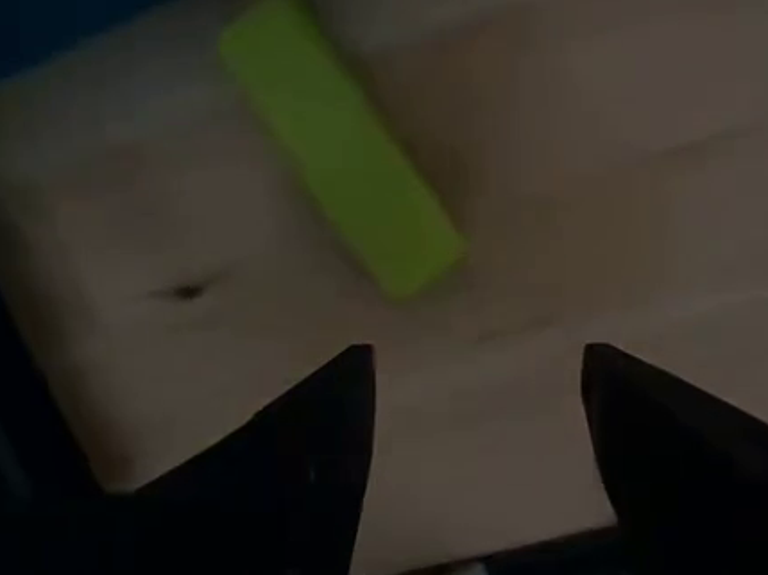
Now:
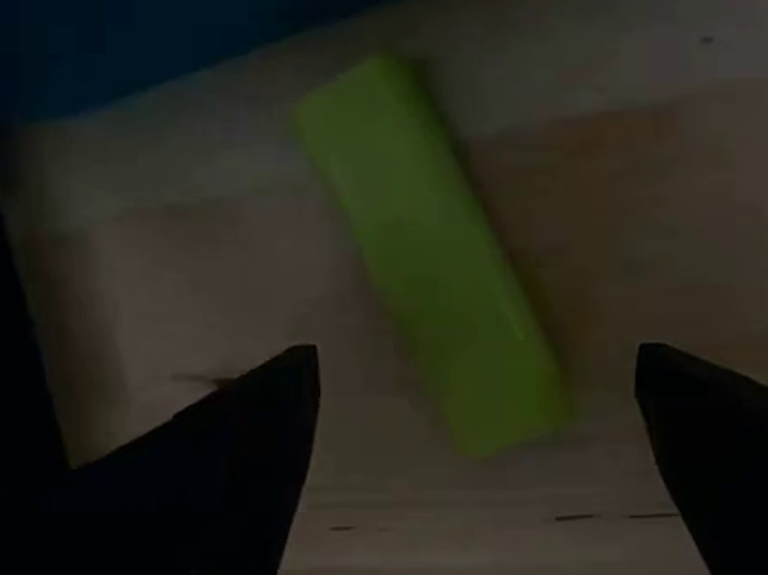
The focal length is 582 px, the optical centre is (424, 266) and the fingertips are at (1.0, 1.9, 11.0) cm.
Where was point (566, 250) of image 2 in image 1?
[447, 128]
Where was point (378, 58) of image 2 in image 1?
out of view
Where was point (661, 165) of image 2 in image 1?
[509, 52]
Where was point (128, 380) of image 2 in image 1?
[97, 308]
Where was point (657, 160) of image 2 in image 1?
[506, 49]
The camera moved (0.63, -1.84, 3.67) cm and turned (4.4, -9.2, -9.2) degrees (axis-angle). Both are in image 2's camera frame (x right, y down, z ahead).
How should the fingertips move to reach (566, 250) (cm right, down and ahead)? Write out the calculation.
Same point in image 1: (447, 128)
Lens distortion: small
Corrected for the turn = (447, 128) rotated by (-4.4, 9.2, 9.2) degrees = (559, 185)
Disparity in y = 185 - 250 = -65 px
Pixels from centre = 185 - 266 = -81 px
Depth = (focal length * move down - pixels from centre * move ahead) / disparity = (582 * (-1.84) - (-81) * 3.67) / (-65) = (-1070.88 - (-297.27)) / (-65) = -773.61 / (-65) = 11.9 cm
Right of the camera = (x - centre x) * depth / focal length = (566 - 424) * 11.9 / 582 = 2.9 cm
Down from the camera = (y - centre y) * depth / focal length = (250 - 266) * 11.9 / 582 = -0.3 cm
From the fingertips = (right, down, depth) - fingertips = (2.9, -0.3, 11.9) - (1.0, 1.9, 11.0) = (1.9, -2.2, 0.9) cm
Between the fingers? no
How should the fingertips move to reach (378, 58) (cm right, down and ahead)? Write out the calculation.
Same point in image 1: out of view, so can't triangulate
Depth by eye ~ 11.8 cm
Right of the camera = (x - centre x) * depth / focal length = (378 - 424) * 11.8 / 582 = -0.9 cm
Down from the camera = (y - centre y) * depth / focal length = (58 - 266) * 11.8 / 582 = -4.2 cm
From the fingertips = (right, down, depth) - fingertips = (-0.9, -4.2, 11.8) - (1.0, 1.9, 11.0) = (-1.9, -6.1, 0.8) cm
Between the fingers? no
